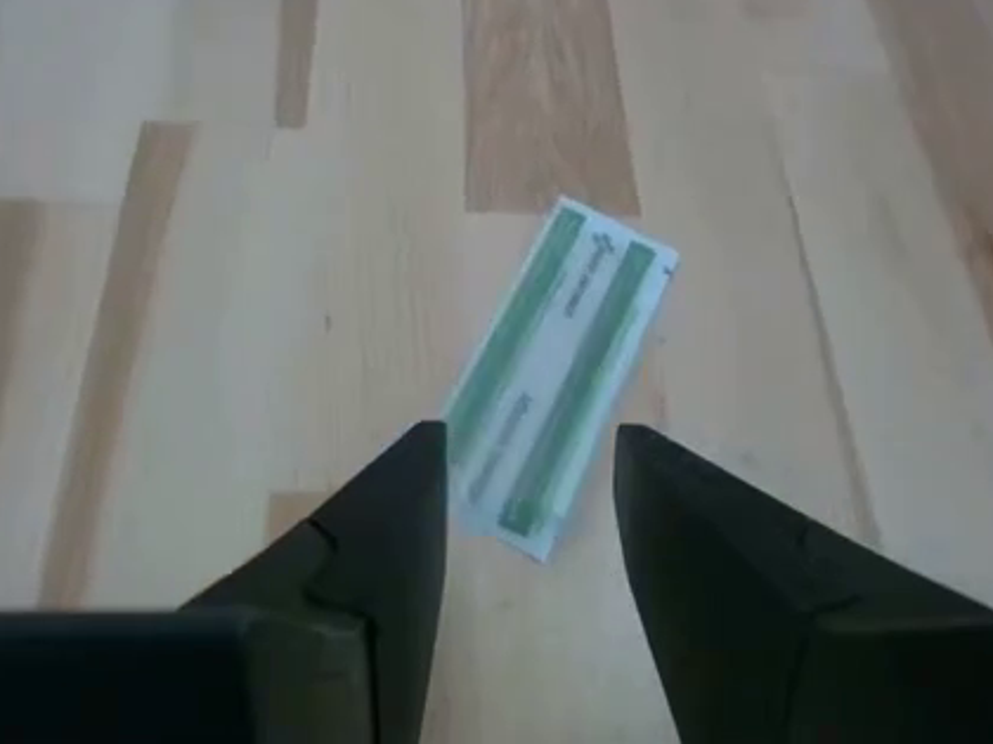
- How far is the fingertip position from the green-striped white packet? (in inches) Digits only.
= 3.0
